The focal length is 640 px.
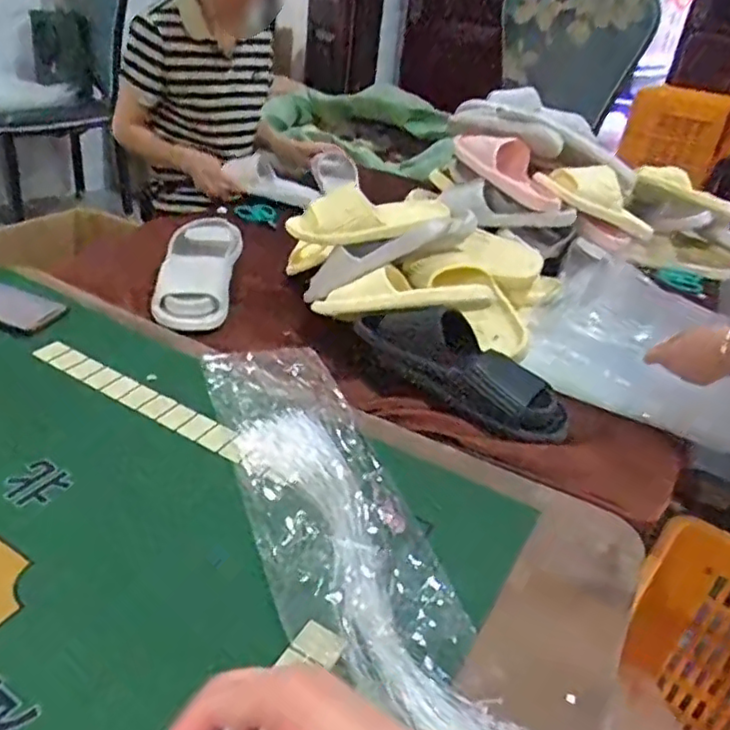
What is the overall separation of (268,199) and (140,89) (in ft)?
1.38

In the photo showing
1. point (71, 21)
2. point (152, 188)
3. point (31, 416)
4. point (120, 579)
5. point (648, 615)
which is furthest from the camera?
point (71, 21)

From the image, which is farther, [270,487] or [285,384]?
[285,384]

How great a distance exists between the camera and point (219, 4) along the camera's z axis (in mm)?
1459

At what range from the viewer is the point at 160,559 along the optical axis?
1.895 ft

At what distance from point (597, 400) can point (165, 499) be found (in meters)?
0.62

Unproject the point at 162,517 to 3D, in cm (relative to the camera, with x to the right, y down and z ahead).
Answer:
(-19.3, 14.6, 61.2)

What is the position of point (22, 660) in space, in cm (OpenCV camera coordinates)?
(-26.6, 22.9, 49.8)

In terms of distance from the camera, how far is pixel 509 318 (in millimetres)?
904

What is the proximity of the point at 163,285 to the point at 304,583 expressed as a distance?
0.63 meters

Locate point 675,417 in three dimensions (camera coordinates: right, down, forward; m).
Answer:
(0.443, 0.075, 0.916)

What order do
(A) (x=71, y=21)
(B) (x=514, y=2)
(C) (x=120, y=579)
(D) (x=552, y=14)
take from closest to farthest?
(C) (x=120, y=579), (D) (x=552, y=14), (B) (x=514, y=2), (A) (x=71, y=21)

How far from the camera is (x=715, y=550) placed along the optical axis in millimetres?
842

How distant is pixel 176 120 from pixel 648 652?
1.49 meters

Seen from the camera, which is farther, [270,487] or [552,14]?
[552,14]

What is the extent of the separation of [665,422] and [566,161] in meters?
0.53

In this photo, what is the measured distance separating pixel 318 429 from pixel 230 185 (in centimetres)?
89.5

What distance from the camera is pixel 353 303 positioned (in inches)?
35.50

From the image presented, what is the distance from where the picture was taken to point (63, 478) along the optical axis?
654mm

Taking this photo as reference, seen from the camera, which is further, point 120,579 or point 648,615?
point 648,615

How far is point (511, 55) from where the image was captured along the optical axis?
6.938 ft

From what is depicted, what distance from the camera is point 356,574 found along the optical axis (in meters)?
0.57

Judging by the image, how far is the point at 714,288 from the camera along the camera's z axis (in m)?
1.33
